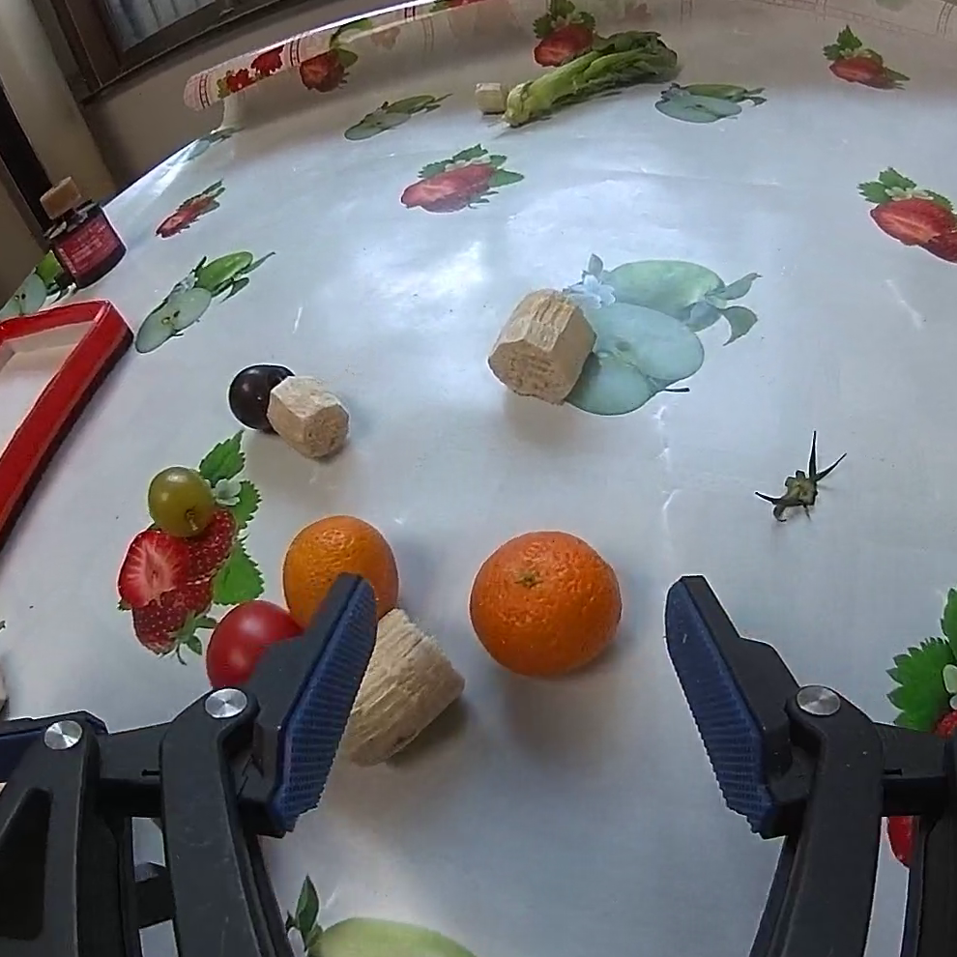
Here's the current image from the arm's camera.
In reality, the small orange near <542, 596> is 3.5 centimeters wide.
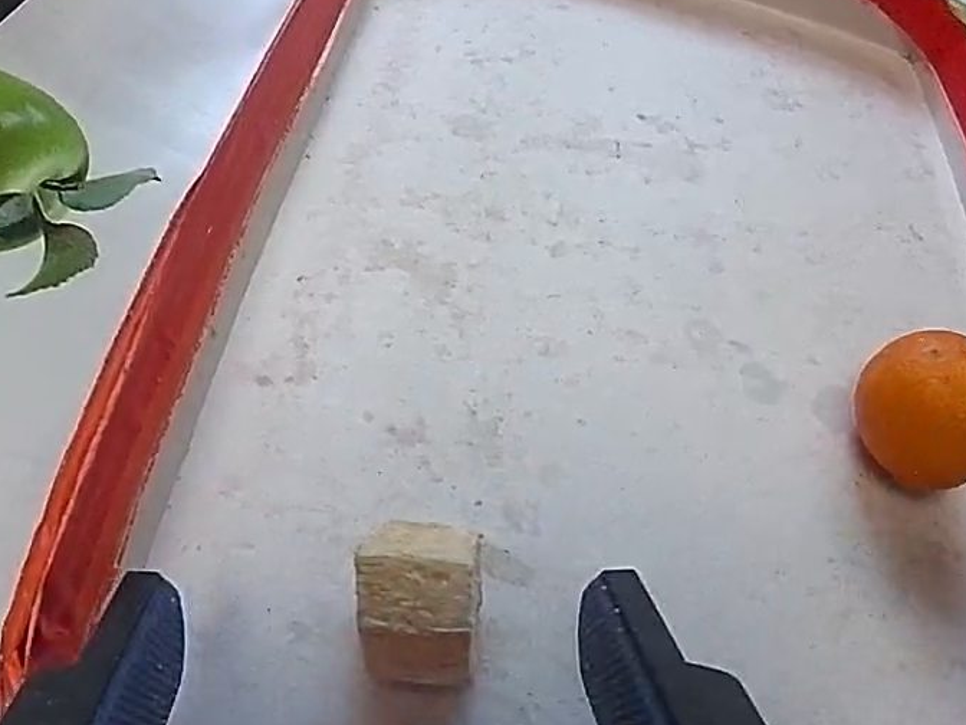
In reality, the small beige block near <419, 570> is 1.8 centimeters wide.
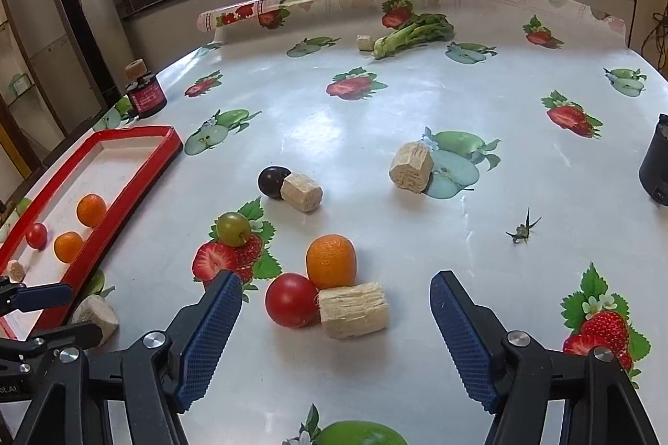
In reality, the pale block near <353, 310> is 3.7 centimeters wide.
